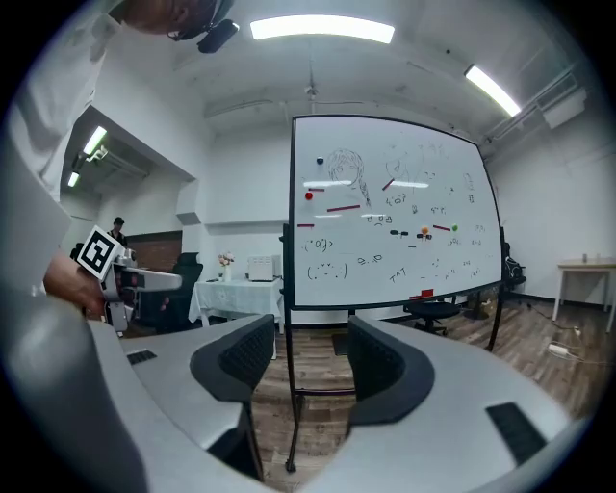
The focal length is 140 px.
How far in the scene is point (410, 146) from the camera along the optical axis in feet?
1.836

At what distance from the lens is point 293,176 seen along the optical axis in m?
0.581

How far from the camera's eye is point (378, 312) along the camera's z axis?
6.101 feet

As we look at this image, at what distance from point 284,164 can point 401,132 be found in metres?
1.742

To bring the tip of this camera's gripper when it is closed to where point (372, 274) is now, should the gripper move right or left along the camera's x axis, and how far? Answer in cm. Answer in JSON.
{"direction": "right", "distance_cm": 24.7}

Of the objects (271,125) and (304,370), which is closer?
(304,370)

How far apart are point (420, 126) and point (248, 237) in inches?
84.09

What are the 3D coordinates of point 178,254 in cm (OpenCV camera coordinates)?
(-222.0, 14.4, 198.1)

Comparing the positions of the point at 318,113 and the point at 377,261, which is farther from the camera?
the point at 318,113

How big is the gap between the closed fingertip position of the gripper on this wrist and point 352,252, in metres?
0.467

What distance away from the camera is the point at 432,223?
528 millimetres

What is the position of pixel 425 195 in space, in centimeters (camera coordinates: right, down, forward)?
(51.9, -22.6, 53.9)

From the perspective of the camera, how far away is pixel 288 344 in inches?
21.24

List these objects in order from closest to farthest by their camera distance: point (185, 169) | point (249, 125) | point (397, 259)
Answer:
point (397, 259)
point (185, 169)
point (249, 125)

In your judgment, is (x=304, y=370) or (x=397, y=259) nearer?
(x=397, y=259)

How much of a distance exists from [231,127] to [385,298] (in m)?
3.131

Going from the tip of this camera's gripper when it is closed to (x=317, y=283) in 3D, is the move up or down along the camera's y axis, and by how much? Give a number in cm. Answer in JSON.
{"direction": "down", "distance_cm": 8.8}

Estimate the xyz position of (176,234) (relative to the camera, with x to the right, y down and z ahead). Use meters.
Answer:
(-2.278, -0.200, 1.986)

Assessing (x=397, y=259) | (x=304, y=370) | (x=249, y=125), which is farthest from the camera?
(x=249, y=125)

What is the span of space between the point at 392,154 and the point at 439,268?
0.553 metres

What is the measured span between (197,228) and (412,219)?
2477 millimetres

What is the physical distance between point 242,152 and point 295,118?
6.245 feet

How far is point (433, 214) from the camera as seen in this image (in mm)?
531

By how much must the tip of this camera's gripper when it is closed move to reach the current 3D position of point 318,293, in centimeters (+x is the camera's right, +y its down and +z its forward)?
(3.7, 12.5, 43.1)

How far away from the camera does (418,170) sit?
0.549 m

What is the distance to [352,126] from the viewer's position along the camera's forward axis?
0.585 m

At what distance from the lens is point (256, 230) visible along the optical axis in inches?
78.60
